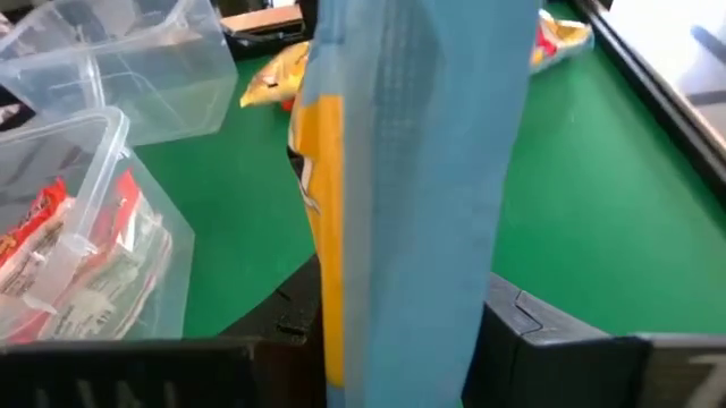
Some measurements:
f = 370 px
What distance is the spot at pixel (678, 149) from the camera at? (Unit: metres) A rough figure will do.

0.34 metres

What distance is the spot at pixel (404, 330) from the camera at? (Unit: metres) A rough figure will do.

0.06 metres

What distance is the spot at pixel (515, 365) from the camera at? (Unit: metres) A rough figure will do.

0.06 metres

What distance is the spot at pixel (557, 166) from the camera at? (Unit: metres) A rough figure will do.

0.35 metres

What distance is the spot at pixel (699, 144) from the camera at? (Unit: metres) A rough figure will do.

0.32 metres

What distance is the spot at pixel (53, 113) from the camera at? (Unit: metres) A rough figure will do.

0.46 metres

